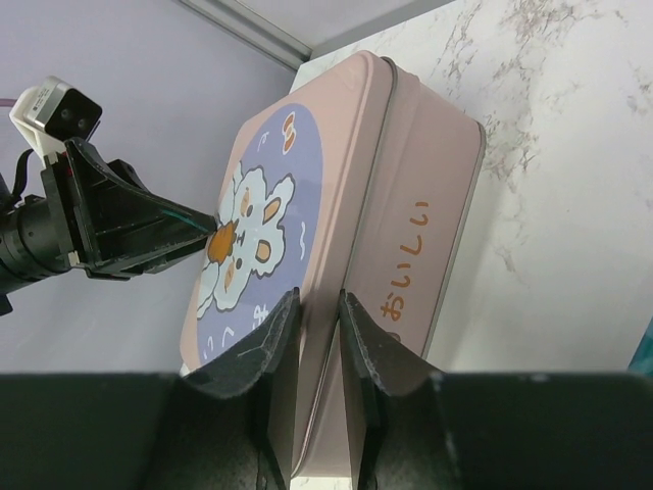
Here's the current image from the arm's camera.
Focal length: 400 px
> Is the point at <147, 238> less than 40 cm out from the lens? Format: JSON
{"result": true}
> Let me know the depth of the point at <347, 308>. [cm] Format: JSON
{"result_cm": 12.3}
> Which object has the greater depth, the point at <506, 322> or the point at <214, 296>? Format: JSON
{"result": "point at <214, 296>"}
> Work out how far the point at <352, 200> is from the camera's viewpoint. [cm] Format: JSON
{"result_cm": 15.2}
